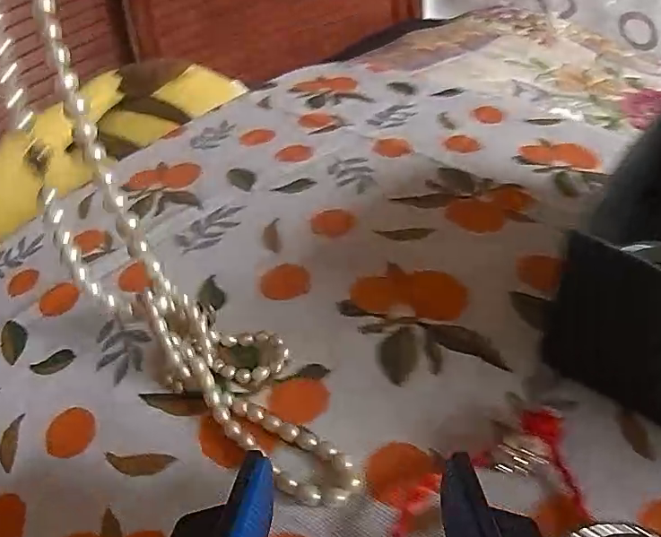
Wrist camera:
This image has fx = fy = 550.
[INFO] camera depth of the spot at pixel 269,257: 0.23m
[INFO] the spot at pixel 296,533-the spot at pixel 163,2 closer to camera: the spot at pixel 296,533
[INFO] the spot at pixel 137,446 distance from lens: 0.17m
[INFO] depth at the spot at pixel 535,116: 0.31m
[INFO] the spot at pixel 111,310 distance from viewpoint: 0.22m
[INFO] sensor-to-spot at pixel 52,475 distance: 0.16m
